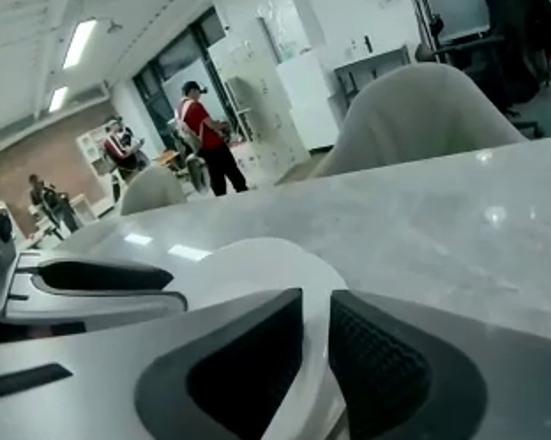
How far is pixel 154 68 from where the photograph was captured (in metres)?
4.18

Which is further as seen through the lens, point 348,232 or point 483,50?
point 483,50

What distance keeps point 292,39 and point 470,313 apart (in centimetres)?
280.8

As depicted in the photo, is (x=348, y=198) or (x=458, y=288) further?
(x=348, y=198)

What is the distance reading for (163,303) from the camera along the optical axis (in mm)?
160

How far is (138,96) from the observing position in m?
4.54

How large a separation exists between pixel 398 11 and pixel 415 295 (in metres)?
2.76

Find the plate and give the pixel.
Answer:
(221, 274)

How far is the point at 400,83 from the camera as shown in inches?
18.11

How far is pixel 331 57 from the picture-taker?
2368 millimetres

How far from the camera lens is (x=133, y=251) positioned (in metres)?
0.37

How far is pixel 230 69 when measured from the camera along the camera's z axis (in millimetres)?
2816

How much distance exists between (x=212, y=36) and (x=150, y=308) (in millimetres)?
4346

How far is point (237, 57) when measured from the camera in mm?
2663

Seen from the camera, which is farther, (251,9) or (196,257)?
(251,9)

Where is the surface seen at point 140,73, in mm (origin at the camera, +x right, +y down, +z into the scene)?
(-2682, -2644, 4389)

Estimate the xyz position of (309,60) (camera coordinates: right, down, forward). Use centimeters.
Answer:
(29.3, -147.6, 217.7)

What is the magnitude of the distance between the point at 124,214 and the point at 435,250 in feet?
2.20
